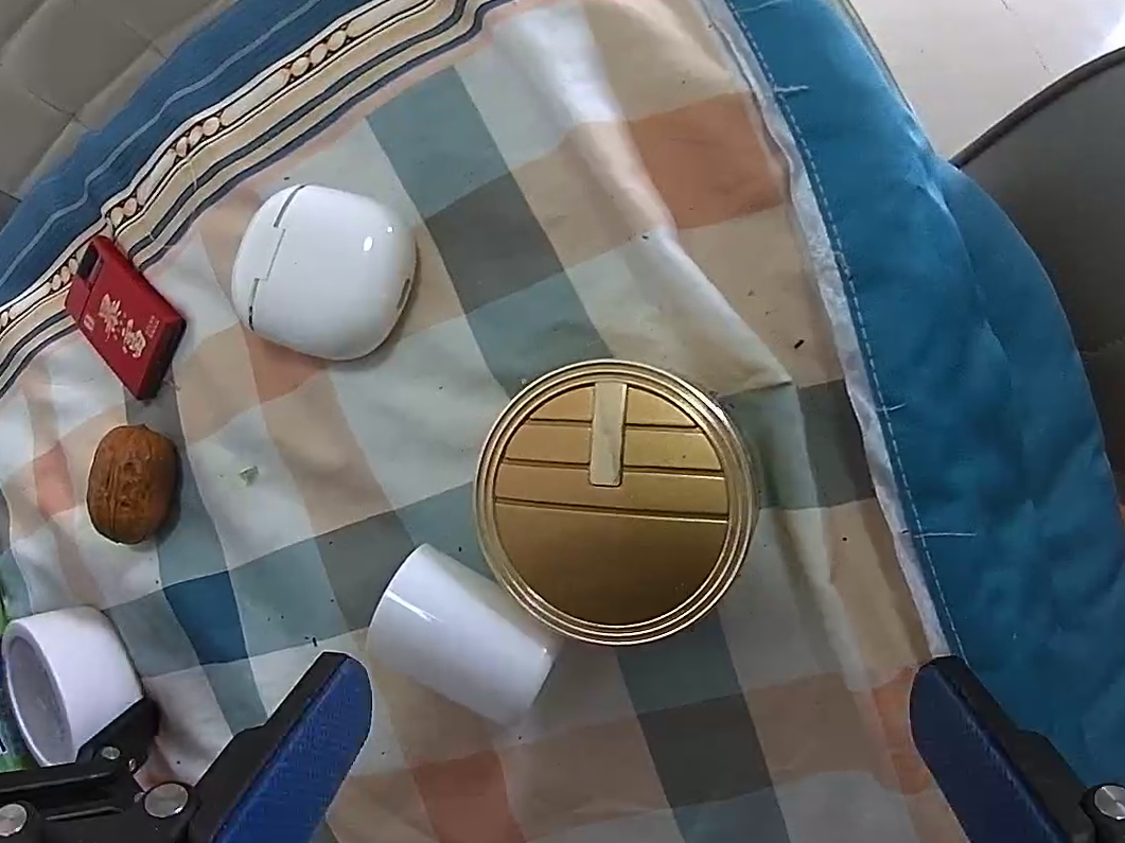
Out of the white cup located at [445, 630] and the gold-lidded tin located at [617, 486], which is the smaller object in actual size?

The white cup

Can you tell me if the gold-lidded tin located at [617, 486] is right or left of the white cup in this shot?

Right

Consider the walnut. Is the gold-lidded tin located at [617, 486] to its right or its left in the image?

Right

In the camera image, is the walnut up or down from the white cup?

Up

